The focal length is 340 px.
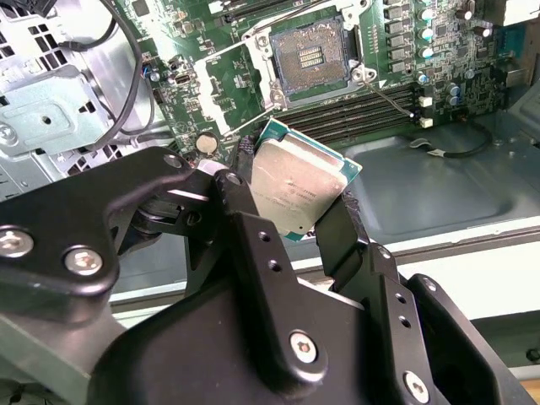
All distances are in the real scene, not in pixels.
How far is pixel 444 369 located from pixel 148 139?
323 millimetres

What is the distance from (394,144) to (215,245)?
0.862 feet

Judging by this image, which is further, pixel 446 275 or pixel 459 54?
pixel 459 54

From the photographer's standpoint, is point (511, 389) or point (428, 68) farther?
point (428, 68)

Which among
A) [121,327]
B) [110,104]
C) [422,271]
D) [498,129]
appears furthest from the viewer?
[110,104]

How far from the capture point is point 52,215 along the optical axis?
69 mm

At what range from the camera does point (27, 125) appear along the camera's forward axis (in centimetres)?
23.2

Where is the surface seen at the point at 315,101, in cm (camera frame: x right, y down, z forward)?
(4.2, -8.8, 29.9)

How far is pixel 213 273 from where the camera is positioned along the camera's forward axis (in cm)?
9.7

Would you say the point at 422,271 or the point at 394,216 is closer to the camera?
the point at 422,271

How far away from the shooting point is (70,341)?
0.192 ft

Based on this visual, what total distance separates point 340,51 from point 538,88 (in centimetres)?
14.6

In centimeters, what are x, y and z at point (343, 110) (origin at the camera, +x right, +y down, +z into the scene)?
(6.8, -8.2, 30.3)

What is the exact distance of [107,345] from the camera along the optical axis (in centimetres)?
6.1

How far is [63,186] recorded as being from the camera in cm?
7.7

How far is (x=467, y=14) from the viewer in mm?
248

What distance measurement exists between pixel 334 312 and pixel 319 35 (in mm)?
243

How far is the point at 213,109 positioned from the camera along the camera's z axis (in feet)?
0.848

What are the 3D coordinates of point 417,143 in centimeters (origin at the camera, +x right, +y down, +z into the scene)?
(13.4, -5.1, 30.0)

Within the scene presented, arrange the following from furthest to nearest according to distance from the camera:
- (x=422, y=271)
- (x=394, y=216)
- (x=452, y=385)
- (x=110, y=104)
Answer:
(x=110, y=104) → (x=394, y=216) → (x=422, y=271) → (x=452, y=385)

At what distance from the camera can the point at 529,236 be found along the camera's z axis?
0.193m

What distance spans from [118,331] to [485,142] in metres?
0.297

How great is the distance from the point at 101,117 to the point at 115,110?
0.099 metres
